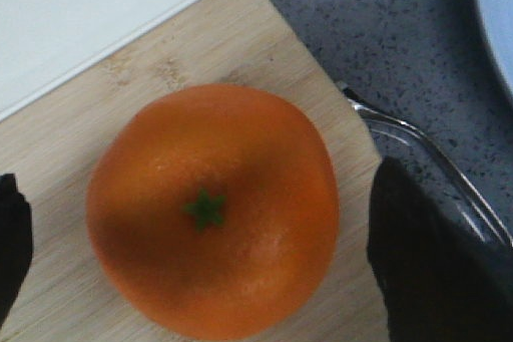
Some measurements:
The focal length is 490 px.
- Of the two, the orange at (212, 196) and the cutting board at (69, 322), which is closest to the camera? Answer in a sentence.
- The orange at (212, 196) and the cutting board at (69, 322) differ in depth, and the closer of them is the orange.
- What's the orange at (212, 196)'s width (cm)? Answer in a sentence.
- A gripper closing on the orange at (212, 196) needs an opening of about 7.0 centimetres.
